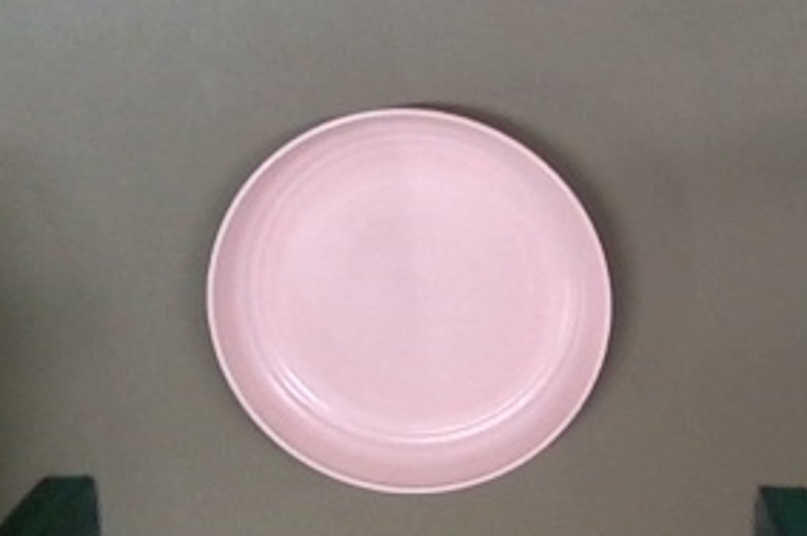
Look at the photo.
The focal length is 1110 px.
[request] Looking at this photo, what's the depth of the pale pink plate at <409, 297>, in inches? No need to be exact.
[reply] 22 inches, roughly.
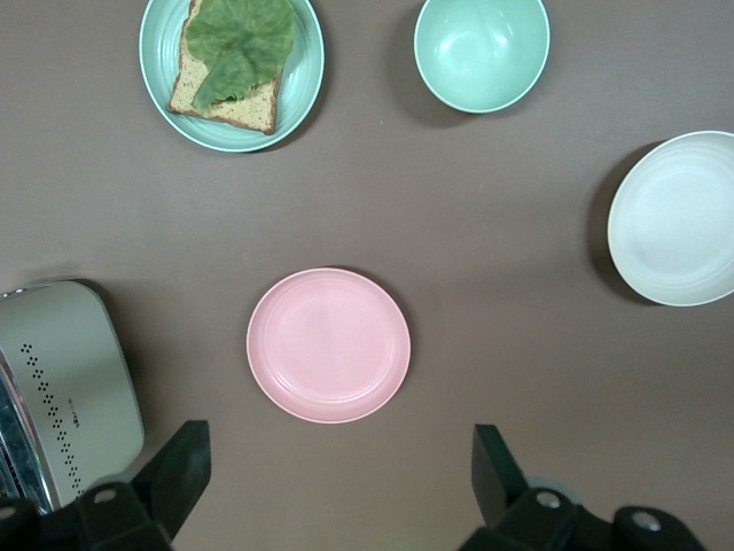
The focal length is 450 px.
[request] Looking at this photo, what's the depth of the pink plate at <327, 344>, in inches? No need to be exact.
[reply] 22 inches, roughly.
